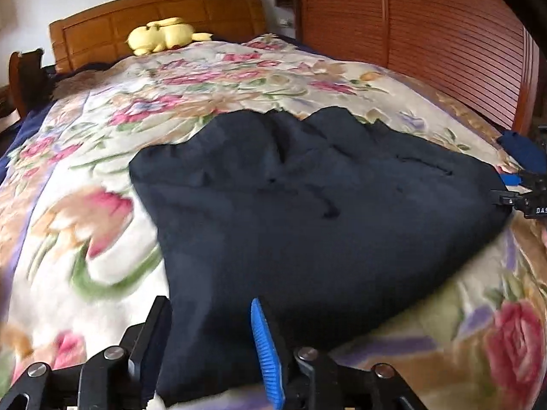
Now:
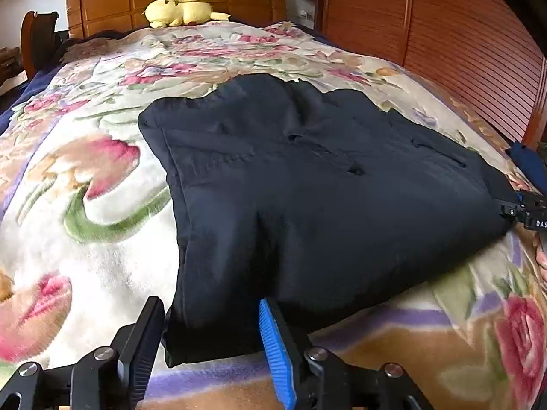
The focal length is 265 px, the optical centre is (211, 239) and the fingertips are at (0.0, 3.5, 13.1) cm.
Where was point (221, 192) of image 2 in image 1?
[206, 252]
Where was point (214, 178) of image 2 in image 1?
[199, 237]
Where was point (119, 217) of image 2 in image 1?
[120, 275]
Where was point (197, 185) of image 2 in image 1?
[184, 248]
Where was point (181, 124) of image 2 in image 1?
[167, 176]
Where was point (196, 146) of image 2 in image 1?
[182, 201]
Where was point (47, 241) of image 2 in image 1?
[57, 301]
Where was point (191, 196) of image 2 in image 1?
[178, 260]
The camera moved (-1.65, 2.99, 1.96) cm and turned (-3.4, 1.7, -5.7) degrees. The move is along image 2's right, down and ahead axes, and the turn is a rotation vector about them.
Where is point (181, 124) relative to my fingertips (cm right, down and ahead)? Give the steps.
Same point in image 1: (167, 176)
Lens distortion: too large to triangulate
Depth by eye ≈ 21.7 cm
Right of the camera ≈ -2.7 cm
Down from the camera ≈ -10.1 cm
From the fingertips = (right, down, depth) - fingertips = (-2.7, -10.1, 21.7) - (0.0, 3.5, 13.1) = (-2.7, -13.6, 8.6) cm
Between the fingers? no
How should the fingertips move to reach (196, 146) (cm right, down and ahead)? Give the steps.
Same point in image 1: (182, 201)
Lens distortion: too large to triangulate
Depth by eye ≈ 19.0 cm
Right of the camera ≈ -1.1 cm
Down from the camera ≈ -7.0 cm
From the fingertips = (right, down, depth) - fingertips = (-1.1, -7.0, 19.0) - (0.0, 3.5, 13.1) = (-1.1, -10.5, 5.9) cm
Between the fingers? no
